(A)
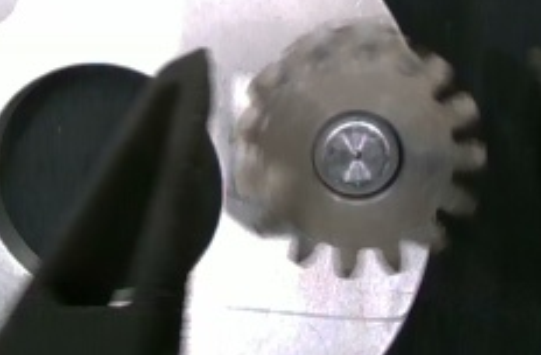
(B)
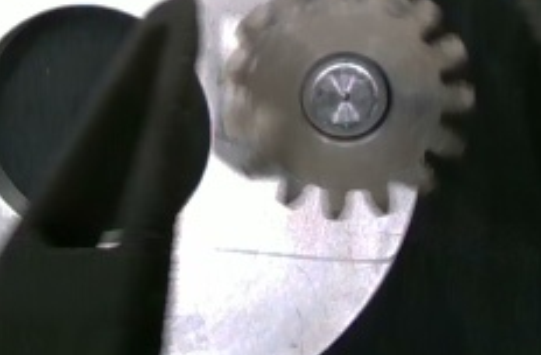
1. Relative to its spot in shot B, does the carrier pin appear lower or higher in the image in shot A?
Lower
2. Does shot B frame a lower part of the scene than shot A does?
Yes
